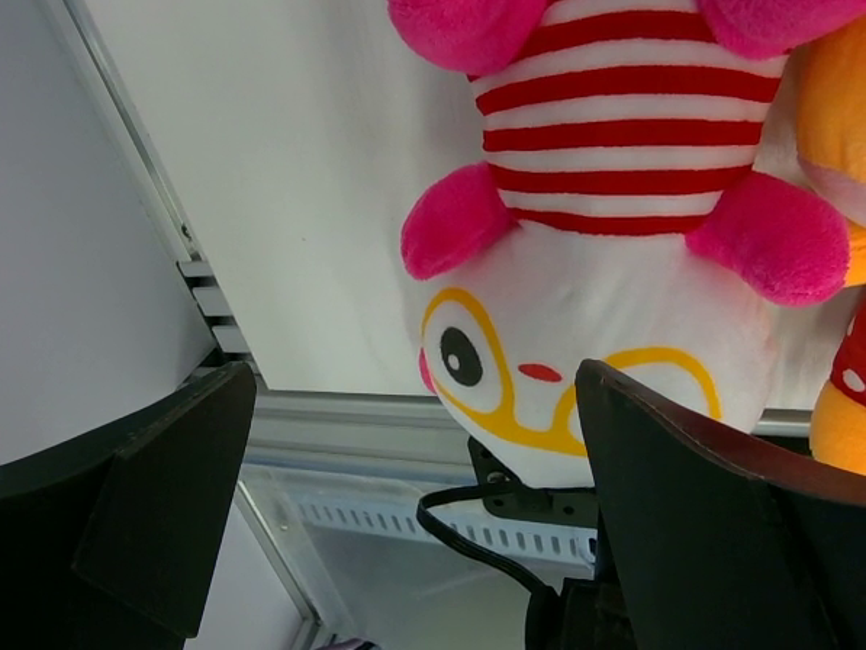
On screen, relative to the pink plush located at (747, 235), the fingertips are lower.
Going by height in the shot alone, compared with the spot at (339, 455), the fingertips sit higher.
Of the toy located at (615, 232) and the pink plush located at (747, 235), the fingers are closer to the toy.
